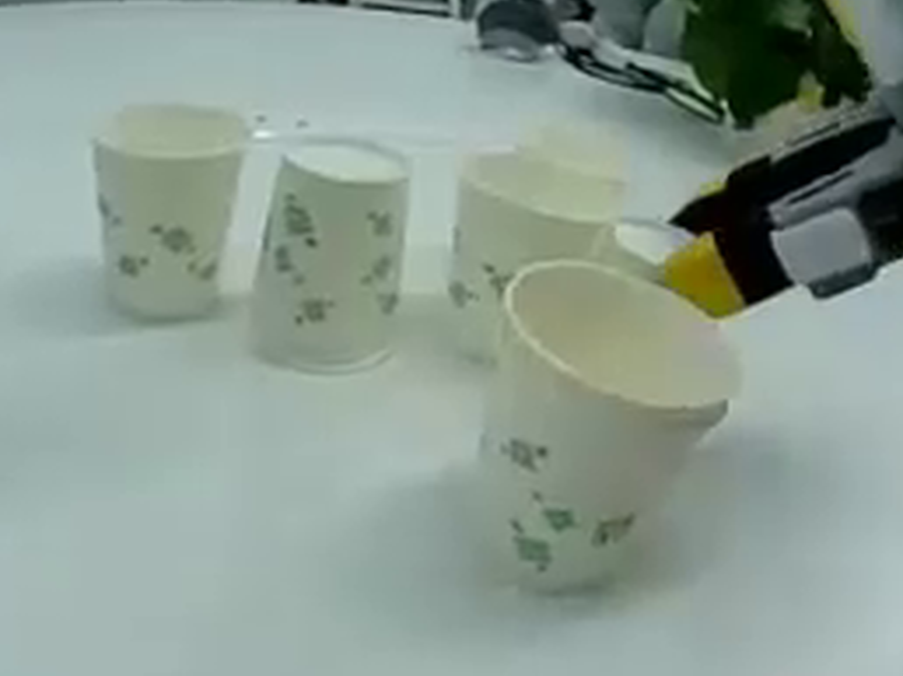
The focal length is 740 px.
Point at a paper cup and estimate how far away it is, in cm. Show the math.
Pixel: (327, 285)
Edge pixels: (265, 249), (401, 264)
Span in the image = sqrt((401 - 265)^2 + (264 - 249)^2) = 137 px
Real span ≈ 5.7 cm
Depth = focal length * real span / span in the image = 740 * 5.7 / 137 = 30.8 cm
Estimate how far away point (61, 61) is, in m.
0.61
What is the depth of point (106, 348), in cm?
29.3
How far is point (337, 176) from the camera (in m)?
0.27
